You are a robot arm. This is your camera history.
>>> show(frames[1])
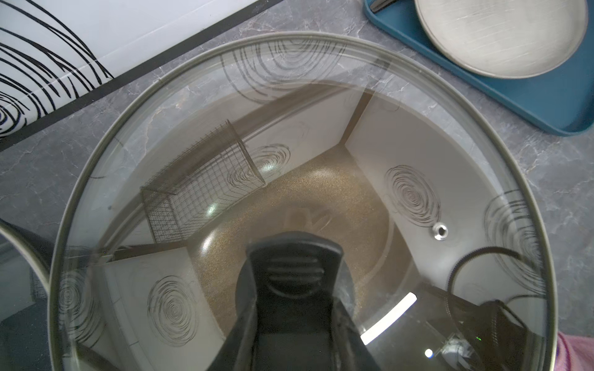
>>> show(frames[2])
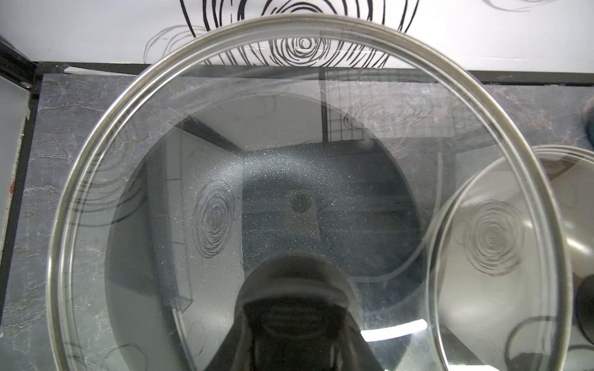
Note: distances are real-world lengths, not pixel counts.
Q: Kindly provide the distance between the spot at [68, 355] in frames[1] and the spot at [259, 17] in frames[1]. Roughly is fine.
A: 36 centimetres.
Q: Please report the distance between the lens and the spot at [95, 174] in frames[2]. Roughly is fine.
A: 14 centimetres.
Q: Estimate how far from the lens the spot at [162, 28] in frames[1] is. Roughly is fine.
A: 28 centimetres.
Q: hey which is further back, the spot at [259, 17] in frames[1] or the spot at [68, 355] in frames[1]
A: The spot at [259, 17] in frames[1].
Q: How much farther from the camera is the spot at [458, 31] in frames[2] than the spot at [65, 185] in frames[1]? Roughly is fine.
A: 6 centimetres.
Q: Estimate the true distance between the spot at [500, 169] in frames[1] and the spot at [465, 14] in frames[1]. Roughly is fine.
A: 26 centimetres.
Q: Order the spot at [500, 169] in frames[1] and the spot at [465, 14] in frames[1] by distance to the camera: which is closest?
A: The spot at [500, 169] in frames[1].
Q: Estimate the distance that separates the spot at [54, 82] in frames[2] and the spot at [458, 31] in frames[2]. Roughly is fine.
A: 60 centimetres.
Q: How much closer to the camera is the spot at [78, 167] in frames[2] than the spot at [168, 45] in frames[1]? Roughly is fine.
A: 17 centimetres.
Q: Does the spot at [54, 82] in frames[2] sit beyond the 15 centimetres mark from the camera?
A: Yes.
